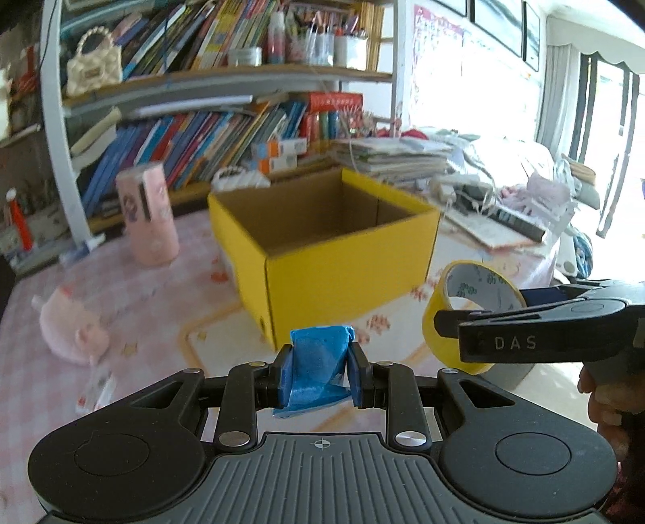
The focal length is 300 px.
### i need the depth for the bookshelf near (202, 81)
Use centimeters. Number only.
58.0

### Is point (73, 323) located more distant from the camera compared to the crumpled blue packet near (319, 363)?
Yep.

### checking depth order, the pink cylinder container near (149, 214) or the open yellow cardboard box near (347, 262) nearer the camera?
open yellow cardboard box

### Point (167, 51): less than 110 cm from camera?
Yep.

